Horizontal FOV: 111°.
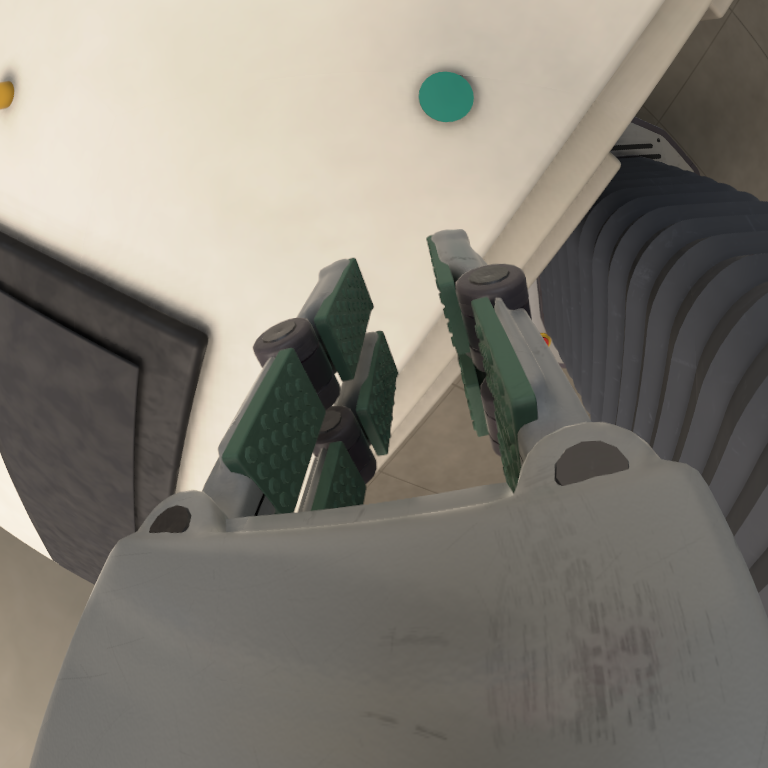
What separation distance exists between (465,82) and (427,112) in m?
0.03

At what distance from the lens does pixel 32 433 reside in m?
0.37

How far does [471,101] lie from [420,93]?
1.17 inches

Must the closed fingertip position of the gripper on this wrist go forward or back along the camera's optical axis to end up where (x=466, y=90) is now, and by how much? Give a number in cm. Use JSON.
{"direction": "forward", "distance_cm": 5.4}

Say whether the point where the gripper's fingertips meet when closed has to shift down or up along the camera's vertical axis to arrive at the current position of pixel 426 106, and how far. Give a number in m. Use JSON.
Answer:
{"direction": "up", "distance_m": 0.144}

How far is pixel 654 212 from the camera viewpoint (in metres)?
0.32

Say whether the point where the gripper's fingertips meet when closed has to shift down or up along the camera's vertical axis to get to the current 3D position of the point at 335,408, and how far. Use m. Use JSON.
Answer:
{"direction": "down", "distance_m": 0.024}

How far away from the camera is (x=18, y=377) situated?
31.2 cm

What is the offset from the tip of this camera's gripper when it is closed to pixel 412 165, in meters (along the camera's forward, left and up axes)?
(0.092, -0.009, 0.119)

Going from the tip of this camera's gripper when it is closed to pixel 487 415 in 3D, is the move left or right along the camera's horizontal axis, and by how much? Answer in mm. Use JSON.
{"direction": "right", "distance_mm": 18}

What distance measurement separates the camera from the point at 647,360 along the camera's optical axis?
12.59 inches

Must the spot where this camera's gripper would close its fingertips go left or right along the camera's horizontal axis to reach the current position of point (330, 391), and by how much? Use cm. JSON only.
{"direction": "left", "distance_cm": 2.2}

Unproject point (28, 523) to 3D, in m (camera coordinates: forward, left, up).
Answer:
(0.663, 0.884, -0.347)

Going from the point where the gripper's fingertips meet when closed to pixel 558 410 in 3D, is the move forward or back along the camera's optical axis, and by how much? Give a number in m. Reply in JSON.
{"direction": "back", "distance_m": 0.076}

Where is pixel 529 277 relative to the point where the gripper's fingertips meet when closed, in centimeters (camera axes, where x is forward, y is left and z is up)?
(21.3, -12.5, 8.2)

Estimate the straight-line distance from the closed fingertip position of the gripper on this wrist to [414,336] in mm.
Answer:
171

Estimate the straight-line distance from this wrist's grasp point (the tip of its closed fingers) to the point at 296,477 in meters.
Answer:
0.07

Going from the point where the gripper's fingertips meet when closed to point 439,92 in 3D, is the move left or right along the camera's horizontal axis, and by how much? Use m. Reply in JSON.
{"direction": "right", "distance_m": 0.023}

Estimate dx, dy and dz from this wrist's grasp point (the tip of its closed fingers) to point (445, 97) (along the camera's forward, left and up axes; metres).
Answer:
(0.058, -0.027, 0.148)

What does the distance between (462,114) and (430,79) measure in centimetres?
2.8
